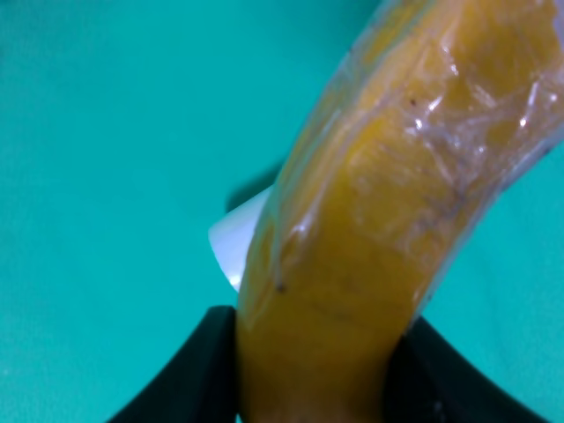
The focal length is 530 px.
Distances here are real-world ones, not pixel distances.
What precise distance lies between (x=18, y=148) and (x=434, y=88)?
0.843 feet

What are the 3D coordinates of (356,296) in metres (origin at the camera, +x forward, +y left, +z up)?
(0.090, -0.013, -0.015)

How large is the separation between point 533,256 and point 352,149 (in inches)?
9.49

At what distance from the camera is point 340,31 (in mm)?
258

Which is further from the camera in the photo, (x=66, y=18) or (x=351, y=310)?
(x=66, y=18)

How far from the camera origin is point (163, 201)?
0.29 metres

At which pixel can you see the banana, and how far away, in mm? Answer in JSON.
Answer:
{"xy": [387, 220], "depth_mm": 87}

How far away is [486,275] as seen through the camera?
0.963 ft

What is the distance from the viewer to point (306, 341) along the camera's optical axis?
0.09m

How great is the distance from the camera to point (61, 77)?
27.2 centimetres

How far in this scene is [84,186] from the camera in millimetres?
288

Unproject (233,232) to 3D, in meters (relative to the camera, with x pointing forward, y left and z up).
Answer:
(0.251, 0.022, -0.011)

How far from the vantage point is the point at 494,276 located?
0.29m

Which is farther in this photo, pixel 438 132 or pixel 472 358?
pixel 472 358

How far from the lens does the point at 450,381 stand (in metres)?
0.08

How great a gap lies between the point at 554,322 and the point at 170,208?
0.22m

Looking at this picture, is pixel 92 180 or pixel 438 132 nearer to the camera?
pixel 438 132
